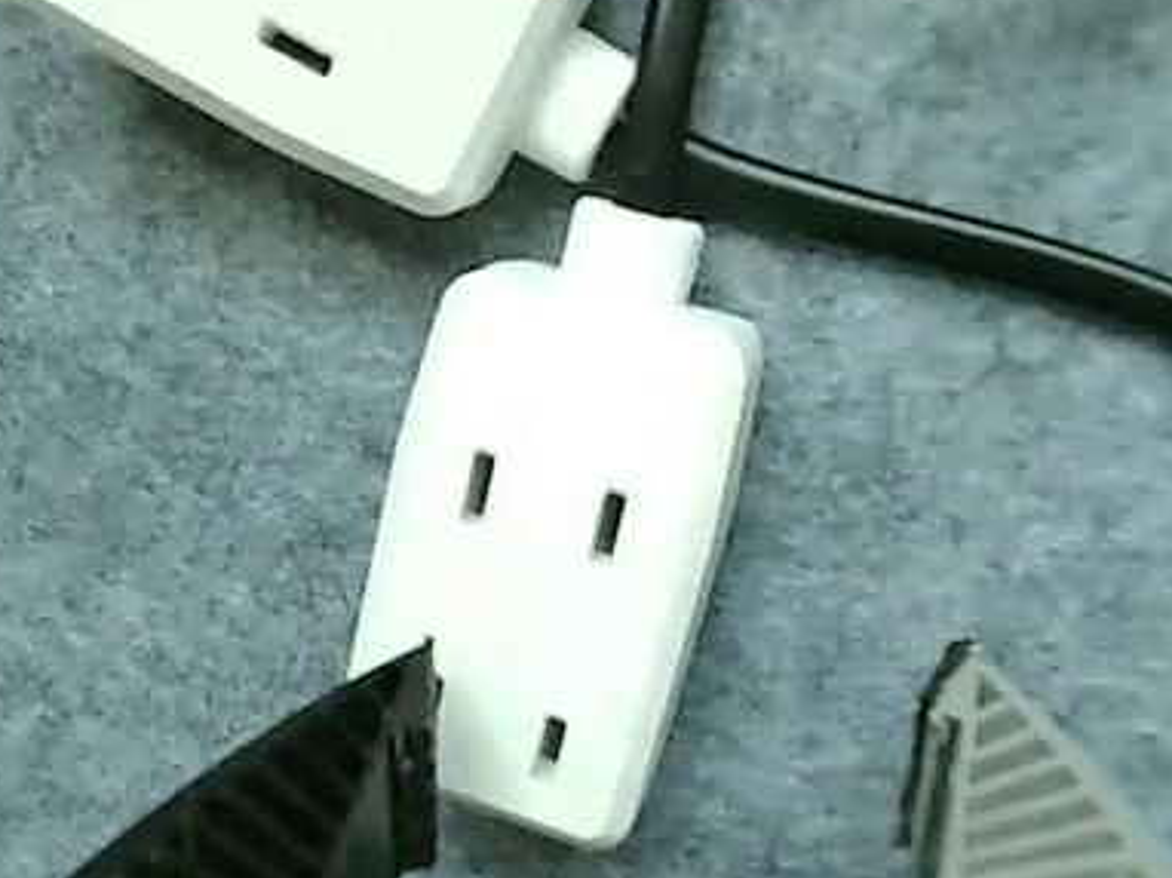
The white rectangular plastic outlet socket: how wide? [millimeters] Roughly is fine.
33 mm
At what distance from the camera does the white rectangular plastic outlet socket appear? [millimeters] Roughly is fine.
131 mm
Need the white rectangular plastic outlet socket's length. [millimeters] Roughly is fine.
60 mm
